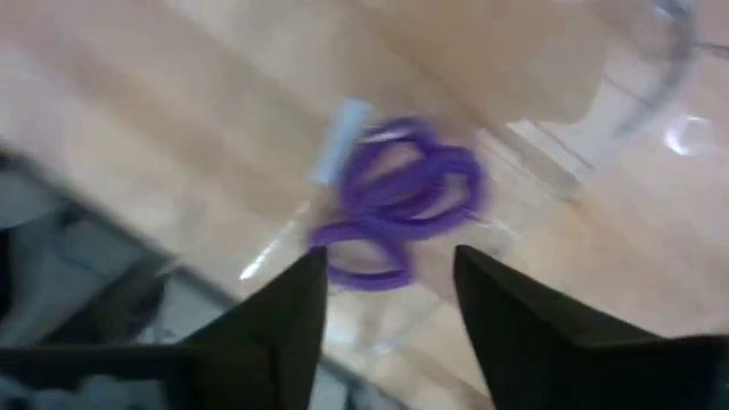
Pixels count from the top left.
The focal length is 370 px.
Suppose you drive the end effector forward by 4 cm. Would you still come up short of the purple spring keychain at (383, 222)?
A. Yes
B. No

A. Yes

